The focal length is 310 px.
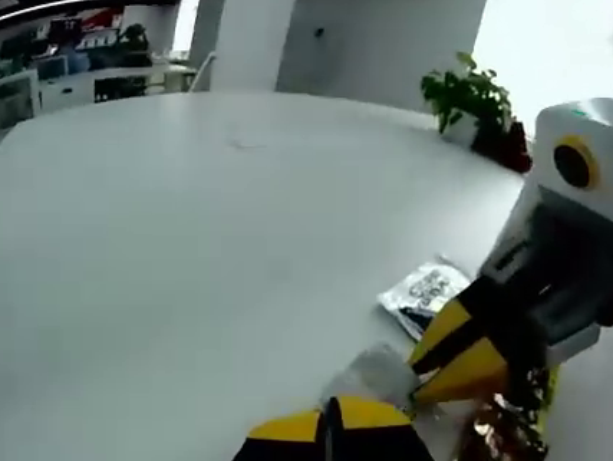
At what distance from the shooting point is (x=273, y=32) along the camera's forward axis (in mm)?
2459

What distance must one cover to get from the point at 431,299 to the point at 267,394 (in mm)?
146

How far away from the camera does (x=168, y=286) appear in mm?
184

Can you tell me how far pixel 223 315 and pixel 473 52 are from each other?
9.074 ft

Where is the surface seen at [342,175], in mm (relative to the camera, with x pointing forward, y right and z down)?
(410, 48, -75)

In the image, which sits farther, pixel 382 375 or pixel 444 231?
pixel 444 231

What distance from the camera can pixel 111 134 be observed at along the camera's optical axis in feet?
1.44

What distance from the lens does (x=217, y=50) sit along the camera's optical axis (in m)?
2.25

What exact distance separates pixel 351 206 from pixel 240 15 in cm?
271.0

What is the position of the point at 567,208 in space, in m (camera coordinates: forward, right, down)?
(0.117, 0.137, -0.016)

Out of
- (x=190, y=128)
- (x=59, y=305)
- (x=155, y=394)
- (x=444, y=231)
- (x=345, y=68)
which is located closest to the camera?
(x=155, y=394)

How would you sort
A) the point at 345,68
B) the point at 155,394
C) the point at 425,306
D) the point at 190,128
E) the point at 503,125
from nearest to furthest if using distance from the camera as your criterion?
1. the point at 155,394
2. the point at 425,306
3. the point at 190,128
4. the point at 503,125
5. the point at 345,68

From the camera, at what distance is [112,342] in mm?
138

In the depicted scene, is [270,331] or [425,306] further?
[425,306]

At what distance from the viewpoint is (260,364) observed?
0.15 m

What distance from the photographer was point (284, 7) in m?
2.35

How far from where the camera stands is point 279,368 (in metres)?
0.15

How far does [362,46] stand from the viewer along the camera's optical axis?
2635mm

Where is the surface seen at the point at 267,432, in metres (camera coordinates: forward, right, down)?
(0.074, -0.012, 0.058)

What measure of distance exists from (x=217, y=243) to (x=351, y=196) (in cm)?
18.2

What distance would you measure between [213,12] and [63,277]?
2907 mm

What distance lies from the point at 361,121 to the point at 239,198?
654 mm
